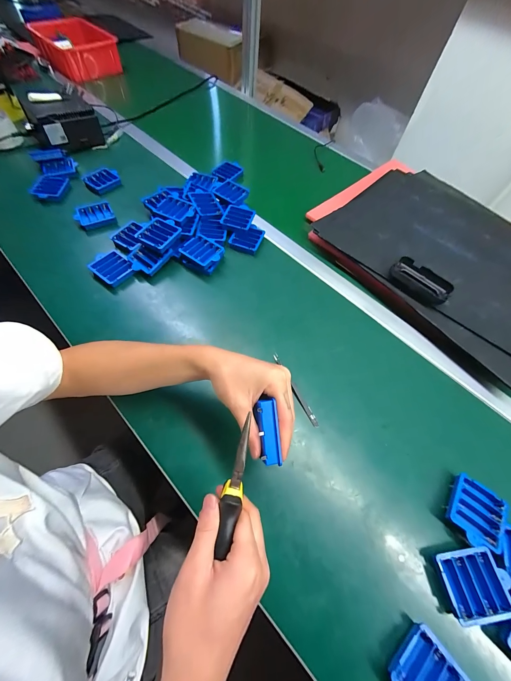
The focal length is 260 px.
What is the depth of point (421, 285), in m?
0.477
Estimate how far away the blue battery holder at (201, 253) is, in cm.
54.4
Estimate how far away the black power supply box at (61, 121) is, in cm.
69.2
